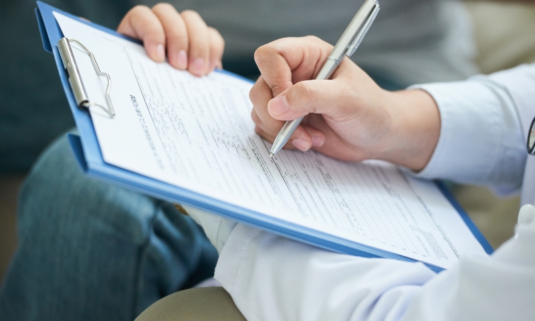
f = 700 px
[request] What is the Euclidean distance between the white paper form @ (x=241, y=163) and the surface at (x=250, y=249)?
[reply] 5.3 cm.
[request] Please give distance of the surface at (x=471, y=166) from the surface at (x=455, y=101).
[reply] 5.2 cm.
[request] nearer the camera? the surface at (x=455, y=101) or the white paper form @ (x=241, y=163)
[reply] The white paper form @ (x=241, y=163).
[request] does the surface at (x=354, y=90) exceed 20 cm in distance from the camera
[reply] Yep.
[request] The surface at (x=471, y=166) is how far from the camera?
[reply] 53.9 cm.
